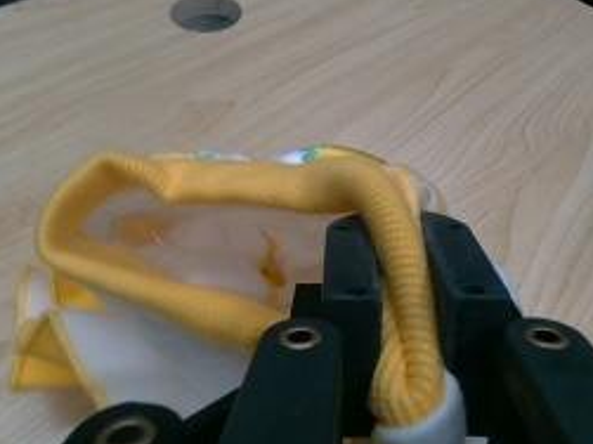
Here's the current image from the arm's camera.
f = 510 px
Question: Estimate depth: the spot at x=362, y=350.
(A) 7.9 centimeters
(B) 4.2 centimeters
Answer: (A) 7.9 centimeters

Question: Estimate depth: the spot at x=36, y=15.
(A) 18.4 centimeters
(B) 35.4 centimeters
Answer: (B) 35.4 centimeters

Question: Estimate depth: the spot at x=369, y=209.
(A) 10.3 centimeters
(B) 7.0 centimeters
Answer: (A) 10.3 centimeters

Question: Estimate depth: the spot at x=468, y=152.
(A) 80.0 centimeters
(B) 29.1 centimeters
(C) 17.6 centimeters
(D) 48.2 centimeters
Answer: (B) 29.1 centimeters

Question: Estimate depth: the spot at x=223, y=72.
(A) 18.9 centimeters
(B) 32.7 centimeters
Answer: (B) 32.7 centimeters

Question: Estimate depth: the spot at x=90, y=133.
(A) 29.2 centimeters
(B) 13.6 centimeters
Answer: (A) 29.2 centimeters

